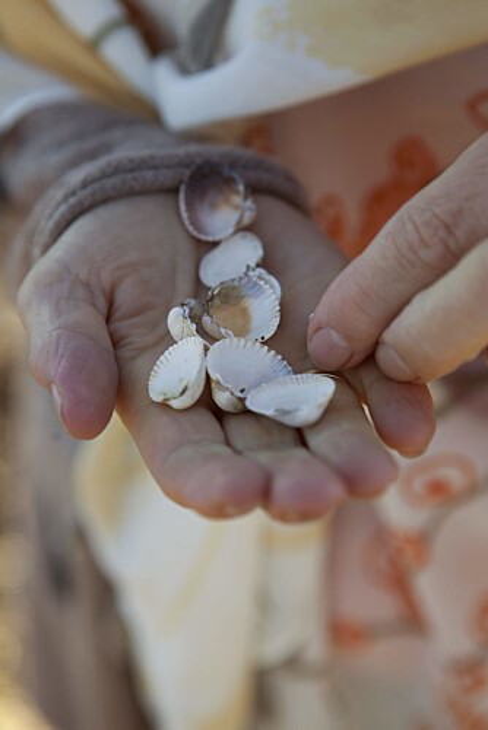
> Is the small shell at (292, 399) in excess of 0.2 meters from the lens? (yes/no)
Yes.
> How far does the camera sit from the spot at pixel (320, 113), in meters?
Roughly 0.579 meters.
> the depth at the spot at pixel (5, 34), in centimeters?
Looks like 62.2 centimeters.
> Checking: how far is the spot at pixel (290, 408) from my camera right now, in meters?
The depth is 0.443 meters.
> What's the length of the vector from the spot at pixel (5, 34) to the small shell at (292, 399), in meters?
About 0.255 meters.
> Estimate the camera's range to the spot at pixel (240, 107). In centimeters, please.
Maybe 54.1 centimeters.
